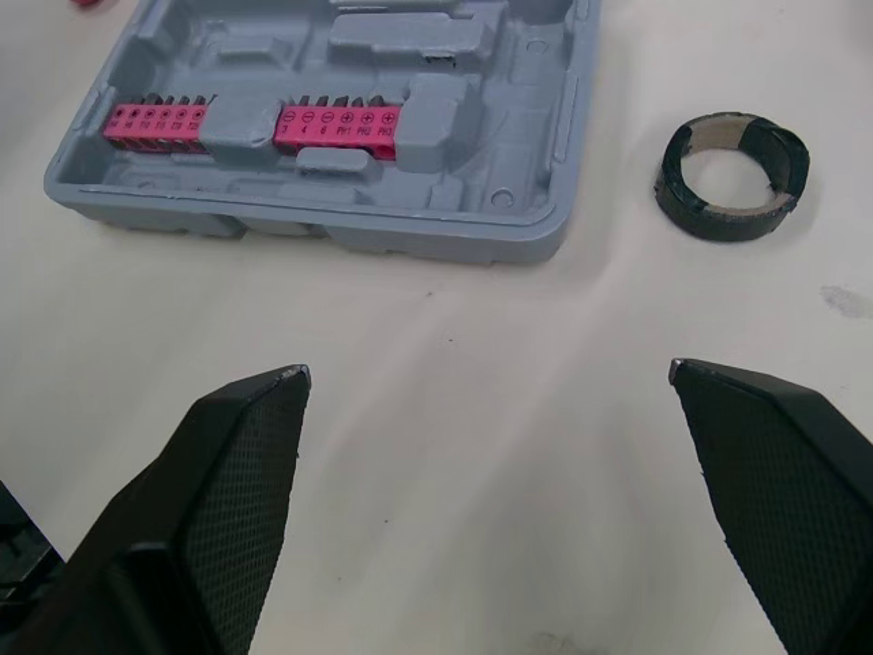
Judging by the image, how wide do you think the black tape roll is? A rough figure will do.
0.04 m
